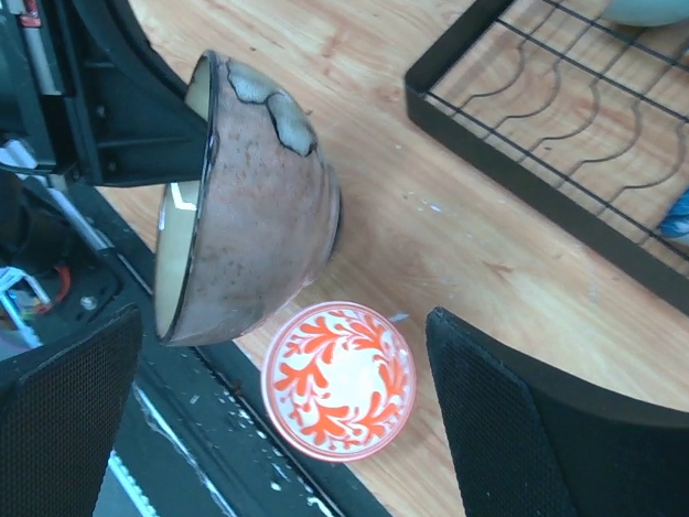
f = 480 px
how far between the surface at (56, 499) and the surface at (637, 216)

Straight line: 42.2 cm.

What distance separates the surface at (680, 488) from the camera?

I'd say 5.7 cm.

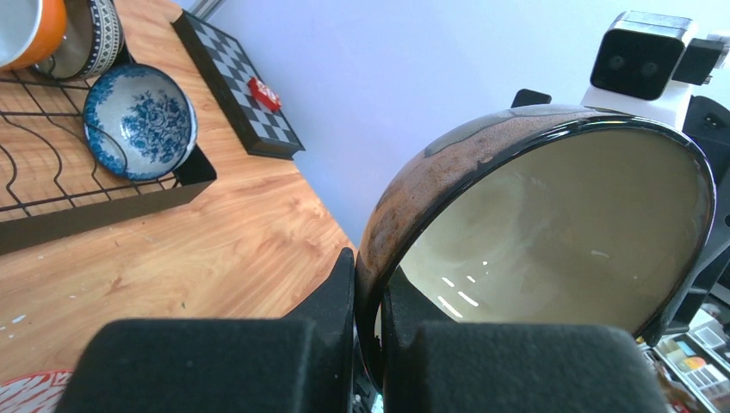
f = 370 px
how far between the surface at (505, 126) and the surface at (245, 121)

Straight line: 64.2 cm.

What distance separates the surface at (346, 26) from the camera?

I'd say 78.8 cm.

